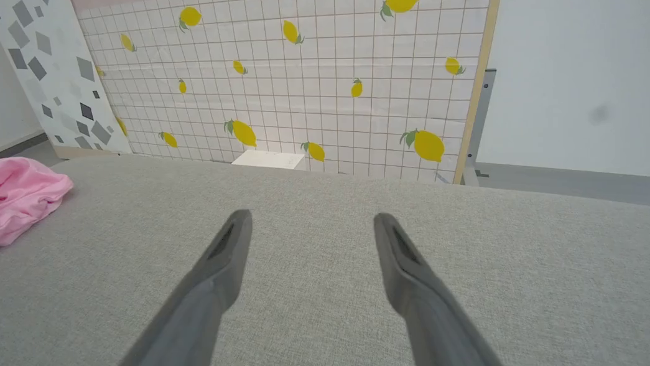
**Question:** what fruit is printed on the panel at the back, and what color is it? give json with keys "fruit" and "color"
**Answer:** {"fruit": "lemon", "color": "yellow"}

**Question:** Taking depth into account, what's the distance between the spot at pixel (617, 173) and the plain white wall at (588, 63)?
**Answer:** 35.1 centimetres

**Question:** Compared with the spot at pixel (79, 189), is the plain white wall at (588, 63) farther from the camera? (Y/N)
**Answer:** Y

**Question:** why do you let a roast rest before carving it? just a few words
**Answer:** so it keeps its juices

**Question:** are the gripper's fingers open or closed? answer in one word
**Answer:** open

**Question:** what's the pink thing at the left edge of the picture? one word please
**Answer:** cloth

